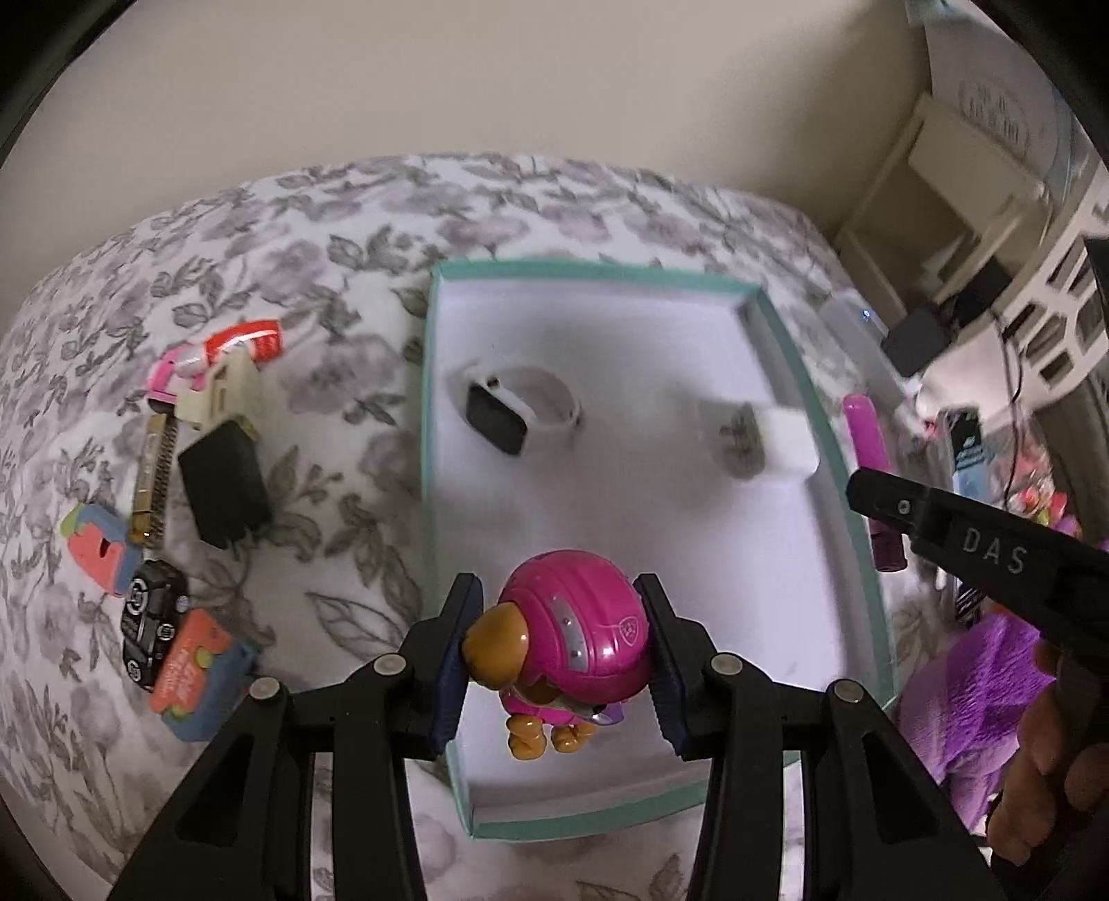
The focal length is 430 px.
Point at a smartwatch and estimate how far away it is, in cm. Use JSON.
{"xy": [521, 408], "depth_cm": 18.8}
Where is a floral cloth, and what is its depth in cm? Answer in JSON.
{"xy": [333, 251], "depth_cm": 26.6}
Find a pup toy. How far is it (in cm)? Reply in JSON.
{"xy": [560, 646], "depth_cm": 8.3}
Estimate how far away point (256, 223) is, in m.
0.278
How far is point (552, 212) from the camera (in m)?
0.313
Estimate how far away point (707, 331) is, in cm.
27.5
